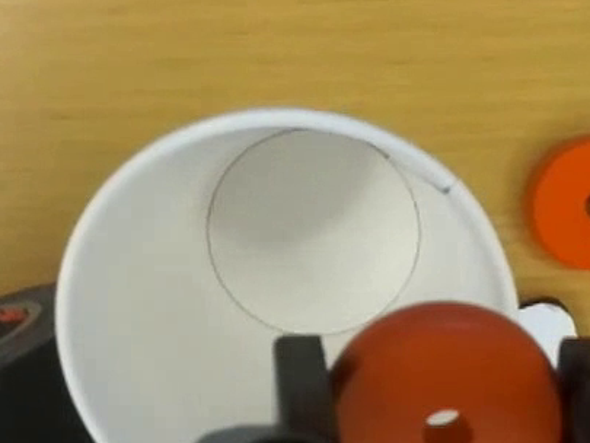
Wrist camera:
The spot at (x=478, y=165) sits 301 mm from the camera.
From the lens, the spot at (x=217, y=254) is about 306 mm away.
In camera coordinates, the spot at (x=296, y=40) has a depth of 298 mm.
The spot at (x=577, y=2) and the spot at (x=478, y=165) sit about 50 mm from each other.
